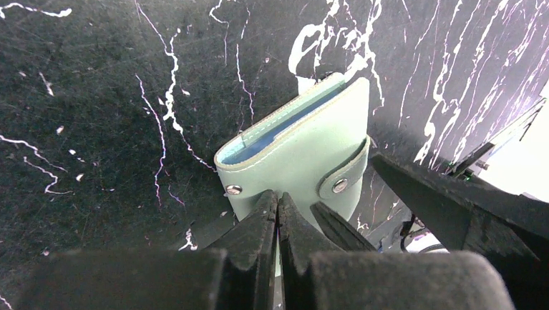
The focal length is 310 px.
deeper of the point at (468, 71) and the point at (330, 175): point at (468, 71)
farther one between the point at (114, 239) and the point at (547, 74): point at (547, 74)
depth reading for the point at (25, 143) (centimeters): 8.1
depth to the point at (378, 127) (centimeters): 19.9
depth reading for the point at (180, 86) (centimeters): 10.0
